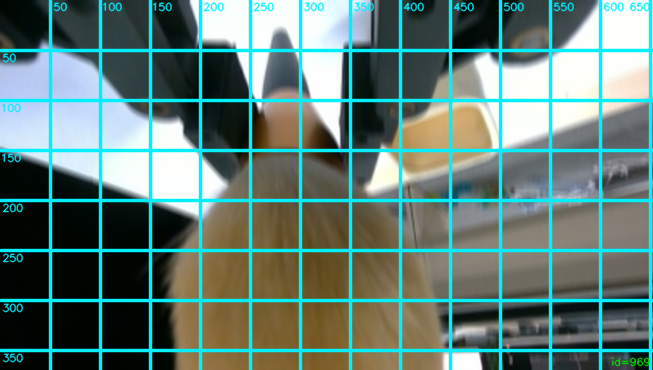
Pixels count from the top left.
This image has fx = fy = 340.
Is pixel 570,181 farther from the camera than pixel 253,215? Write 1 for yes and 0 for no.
1
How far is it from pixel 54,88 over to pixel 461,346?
2.06 m
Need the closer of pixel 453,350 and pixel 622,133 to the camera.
pixel 622,133
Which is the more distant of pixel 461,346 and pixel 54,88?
pixel 461,346
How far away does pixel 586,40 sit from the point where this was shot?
0.30 m
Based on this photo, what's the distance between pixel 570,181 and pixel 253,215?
2.36 m
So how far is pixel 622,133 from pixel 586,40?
1.69 m
